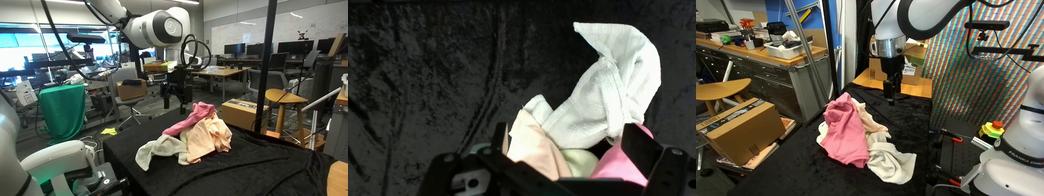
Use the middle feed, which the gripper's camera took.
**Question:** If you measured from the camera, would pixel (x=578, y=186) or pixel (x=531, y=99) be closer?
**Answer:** The closer one is pixel (x=578, y=186).

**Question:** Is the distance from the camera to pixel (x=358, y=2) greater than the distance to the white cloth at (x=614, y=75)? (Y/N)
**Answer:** Y

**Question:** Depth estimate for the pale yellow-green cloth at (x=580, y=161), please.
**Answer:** That's 36.8 centimeters.

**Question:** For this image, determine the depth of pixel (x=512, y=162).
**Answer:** Depth: 10.0 centimeters.

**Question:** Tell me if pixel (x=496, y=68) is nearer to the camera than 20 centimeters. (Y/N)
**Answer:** N

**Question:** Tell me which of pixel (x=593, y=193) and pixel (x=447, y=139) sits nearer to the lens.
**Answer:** Pixel (x=593, y=193), I think.

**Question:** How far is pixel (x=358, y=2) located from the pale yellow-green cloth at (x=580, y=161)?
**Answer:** Close to 49.4 centimeters.

